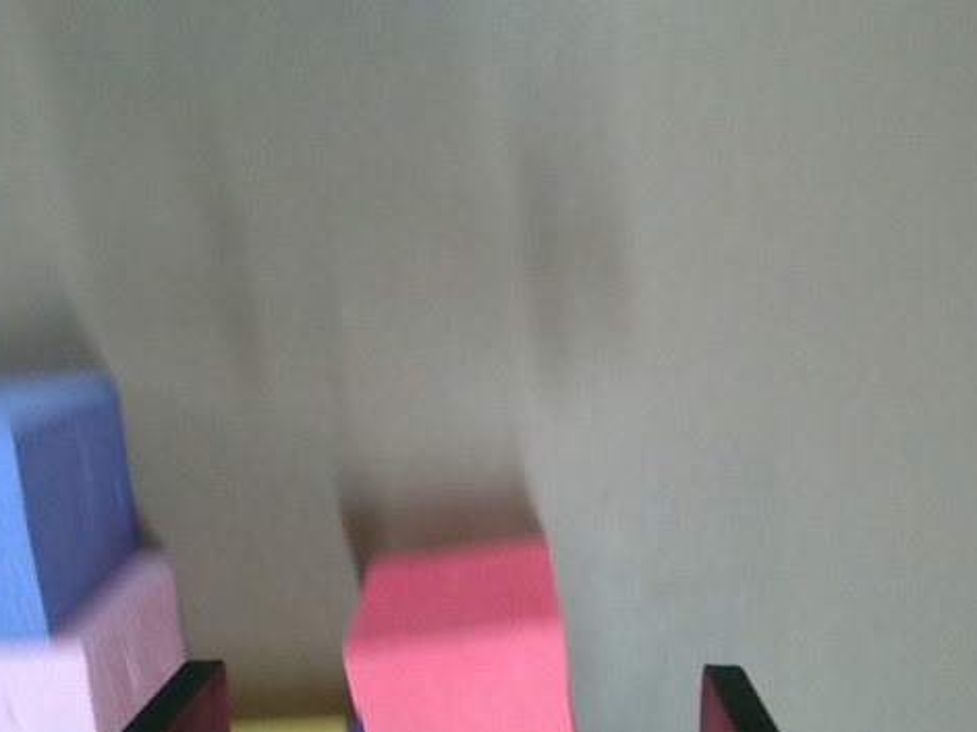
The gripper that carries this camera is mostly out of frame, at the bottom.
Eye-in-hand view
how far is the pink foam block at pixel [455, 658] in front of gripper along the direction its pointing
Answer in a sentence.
Moving straight along its axis, the tool tip reaches the level of the pink foam block at pixel [455, 658] after 43 mm.
